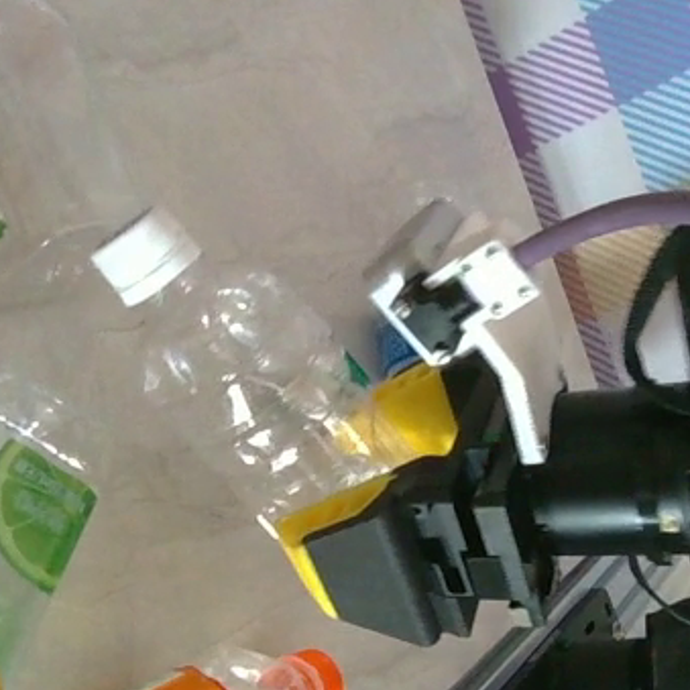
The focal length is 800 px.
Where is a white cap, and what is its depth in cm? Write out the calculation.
Position in the image: (153, 249)
Edges: (111, 284), (181, 228)
Size in the image = sqrt((181 - 111)**2 + (284 - 228)**2) = 90 px
Actual size ~ 2.9 cm
Depth = focal length * actual size / size in the image = 800 * 2.9 / 90 = 25.8 cm
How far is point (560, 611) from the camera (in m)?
0.557
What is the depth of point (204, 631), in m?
0.339
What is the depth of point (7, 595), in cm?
22.8
